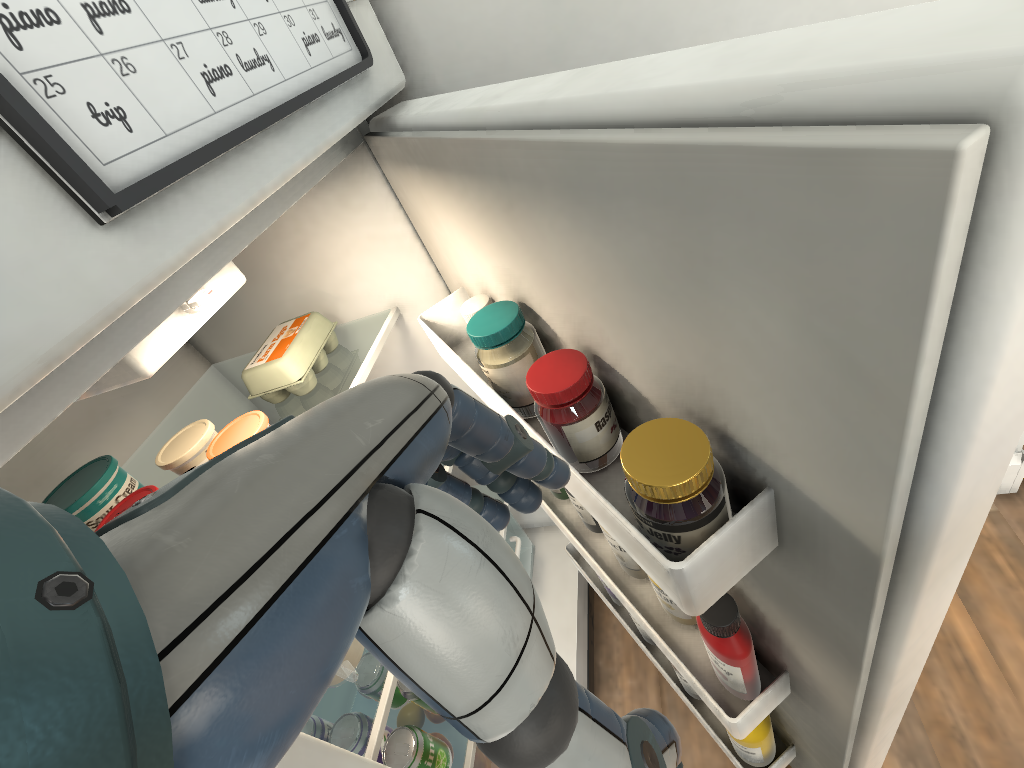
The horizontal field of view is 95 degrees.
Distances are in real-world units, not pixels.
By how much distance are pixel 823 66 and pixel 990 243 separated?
0.245ft

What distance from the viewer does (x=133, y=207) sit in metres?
0.253

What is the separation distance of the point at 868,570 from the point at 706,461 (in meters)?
0.100

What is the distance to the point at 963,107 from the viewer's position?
0.121m

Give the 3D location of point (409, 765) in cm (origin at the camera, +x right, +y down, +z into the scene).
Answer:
(-14.9, 55.3, 68.3)

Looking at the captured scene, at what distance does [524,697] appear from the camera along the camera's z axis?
8.3 cm

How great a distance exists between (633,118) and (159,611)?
0.800 ft

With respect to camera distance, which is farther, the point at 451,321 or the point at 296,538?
the point at 451,321

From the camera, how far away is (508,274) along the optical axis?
1.551 ft

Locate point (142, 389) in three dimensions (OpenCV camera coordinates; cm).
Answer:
(-67.5, 1.0, 86.1)

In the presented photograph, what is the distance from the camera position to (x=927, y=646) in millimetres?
365

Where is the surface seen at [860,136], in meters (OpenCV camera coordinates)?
(0.101, -0.072, 0.136)

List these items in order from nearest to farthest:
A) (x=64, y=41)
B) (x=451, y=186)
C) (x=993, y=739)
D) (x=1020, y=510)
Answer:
1. (x=64, y=41)
2. (x=451, y=186)
3. (x=993, y=739)
4. (x=1020, y=510)

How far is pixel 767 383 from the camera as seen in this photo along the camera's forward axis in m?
0.234

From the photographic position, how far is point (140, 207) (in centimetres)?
26.1

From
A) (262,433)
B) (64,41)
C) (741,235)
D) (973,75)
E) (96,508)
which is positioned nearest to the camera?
(262,433)

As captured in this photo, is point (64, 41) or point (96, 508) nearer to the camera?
point (64, 41)

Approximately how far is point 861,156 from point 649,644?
0.988m

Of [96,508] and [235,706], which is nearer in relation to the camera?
[235,706]

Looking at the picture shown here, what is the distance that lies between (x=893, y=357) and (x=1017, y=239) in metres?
0.047

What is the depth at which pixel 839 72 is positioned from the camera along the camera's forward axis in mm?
147

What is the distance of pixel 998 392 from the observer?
0.566 feet

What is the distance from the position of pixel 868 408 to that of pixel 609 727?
0.166 meters
